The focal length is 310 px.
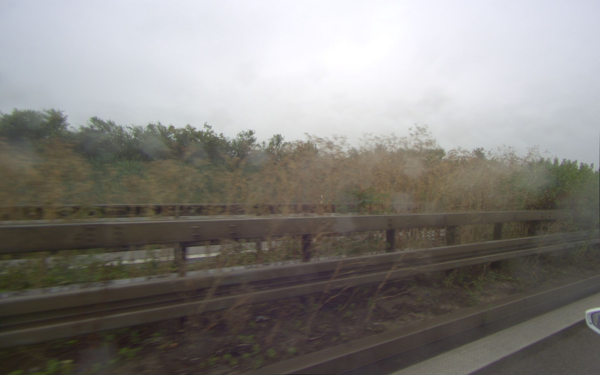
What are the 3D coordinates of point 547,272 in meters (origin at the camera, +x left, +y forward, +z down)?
(-4.23, 5.31, 1.36)

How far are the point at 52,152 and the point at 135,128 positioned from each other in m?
26.3

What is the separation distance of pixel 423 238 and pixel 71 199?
464cm

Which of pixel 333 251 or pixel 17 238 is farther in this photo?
pixel 333 251

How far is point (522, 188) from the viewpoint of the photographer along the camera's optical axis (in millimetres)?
5939

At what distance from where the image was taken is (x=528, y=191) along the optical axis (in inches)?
233

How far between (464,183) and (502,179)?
4.12 ft

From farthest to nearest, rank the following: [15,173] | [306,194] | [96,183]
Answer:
[306,194] → [96,183] → [15,173]

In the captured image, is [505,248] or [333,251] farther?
[505,248]

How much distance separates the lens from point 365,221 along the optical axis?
373 centimetres

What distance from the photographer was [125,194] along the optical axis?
2.80m

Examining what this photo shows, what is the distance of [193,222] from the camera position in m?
2.70

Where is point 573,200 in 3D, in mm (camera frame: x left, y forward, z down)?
(-5419, 6150, 203)

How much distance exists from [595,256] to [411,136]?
5.45 m

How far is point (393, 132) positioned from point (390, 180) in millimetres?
701

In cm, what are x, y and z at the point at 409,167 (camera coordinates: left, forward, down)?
(-180, 517, -37)

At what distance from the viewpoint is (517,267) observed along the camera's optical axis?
5531mm

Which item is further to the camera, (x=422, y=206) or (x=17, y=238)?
(x=422, y=206)

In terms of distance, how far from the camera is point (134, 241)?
8.09 ft

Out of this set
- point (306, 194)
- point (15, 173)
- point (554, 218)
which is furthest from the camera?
point (554, 218)

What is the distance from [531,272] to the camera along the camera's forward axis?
17.2 ft

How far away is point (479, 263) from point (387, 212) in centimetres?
253

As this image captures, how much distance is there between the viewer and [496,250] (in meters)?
4.93
